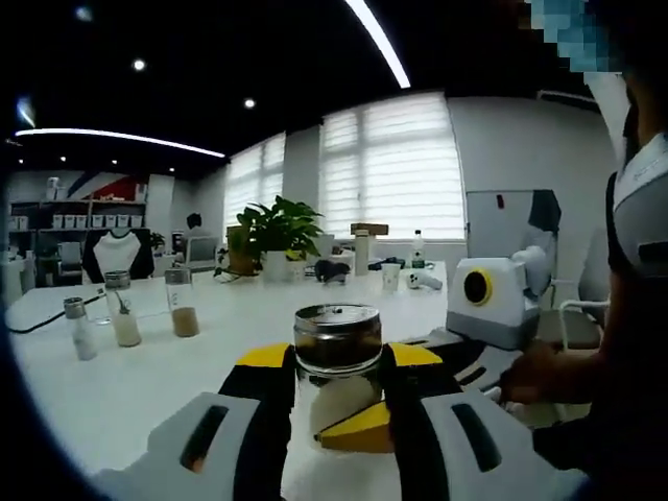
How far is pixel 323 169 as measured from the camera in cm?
270.8

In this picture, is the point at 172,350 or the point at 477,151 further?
the point at 477,151

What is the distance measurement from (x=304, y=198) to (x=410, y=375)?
287.4cm

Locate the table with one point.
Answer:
[125,376]

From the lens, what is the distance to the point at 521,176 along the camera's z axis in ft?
4.879

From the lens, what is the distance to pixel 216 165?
4068 mm

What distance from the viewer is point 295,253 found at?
88.3 cm

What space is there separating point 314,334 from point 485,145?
2.394 metres

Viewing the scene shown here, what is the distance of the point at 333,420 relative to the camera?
0.086 meters

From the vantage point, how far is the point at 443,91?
6.180 ft

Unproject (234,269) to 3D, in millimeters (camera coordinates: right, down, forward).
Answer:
(-534, 105, 1002)

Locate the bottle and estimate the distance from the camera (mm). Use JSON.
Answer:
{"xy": [337, 367], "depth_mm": 88}

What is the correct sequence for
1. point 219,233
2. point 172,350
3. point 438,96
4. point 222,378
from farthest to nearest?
1. point 219,233
2. point 438,96
3. point 172,350
4. point 222,378

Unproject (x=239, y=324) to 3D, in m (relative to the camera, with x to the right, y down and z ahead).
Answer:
(-0.209, 0.155, 0.398)

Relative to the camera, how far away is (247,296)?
0.626 m

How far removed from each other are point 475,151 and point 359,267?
1764mm

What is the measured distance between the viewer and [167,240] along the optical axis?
3.660 metres

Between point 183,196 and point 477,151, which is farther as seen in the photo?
point 183,196

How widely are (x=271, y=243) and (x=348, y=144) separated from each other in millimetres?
2117
